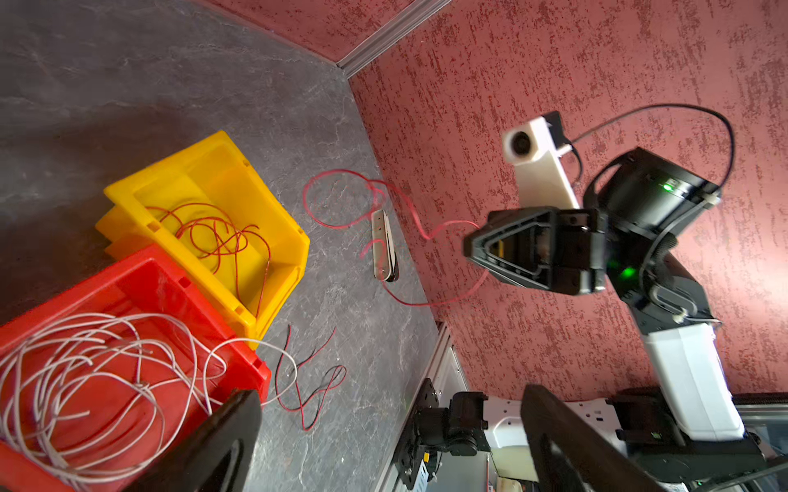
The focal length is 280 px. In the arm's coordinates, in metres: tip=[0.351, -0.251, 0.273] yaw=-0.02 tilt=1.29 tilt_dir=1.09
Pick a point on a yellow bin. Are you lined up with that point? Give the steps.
Yellow bin: pixel (209, 173)
Spot straight below the gripper: (112, 420)
Gap right in the picture ≈ -0.018 m, ignoring height (the point only appears right of the landing spot because of the viewpoint)
Gap up in the picture ≈ 0.216 m
Picture right, in the arm's axes = (cos(yaw), sin(yaw)) = (cos(-0.02), sin(-0.02)) = (1.000, -0.020)
Picture up, in the arm's axes = (-sin(yaw), cos(yaw)) = (0.020, 1.000)
Move = gap right × picture right + gap up × picture up = -0.018 × (1.000, -0.020) + 0.216 × (0.020, 1.000) = (-0.014, 0.216) m
Target = tip + move = (0.351, -0.251) + (-0.014, 0.216) = (0.337, -0.035) m
Length of the move = √((-0.014)² + 0.216²) = 0.216 m
Lined up (within 0.02 m)? 0.216 ≥ 0.02, so no
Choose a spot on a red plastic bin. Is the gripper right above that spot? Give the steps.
Red plastic bin: pixel (143, 284)
Spot straight below the gripper: (112, 420)
Gap right in the picture ≈ -0.030 m, ignoring height (the point only appears right of the landing spot because of the viewpoint)
Gap up in the picture ≈ 0.085 m
Picture right, in the arm's axes = (cos(yaw), sin(yaw)) = (cos(-0.02), sin(-0.02)) = (1.000, -0.020)
Picture up, in the arm's axes = (-sin(yaw), cos(yaw)) = (0.020, 1.000)
Move = gap right × picture right + gap up × picture up = -0.030 × (1.000, -0.020) + 0.085 × (0.020, 1.000) = (-0.028, 0.086) m
Target = tip + move = (0.351, -0.251) + (-0.028, 0.086) = (0.323, -0.165) m
Length of the move = √((-0.028)² + 0.086²) = 0.090 m
Lined up (within 0.02 m)? 0.090 ≥ 0.02, so no
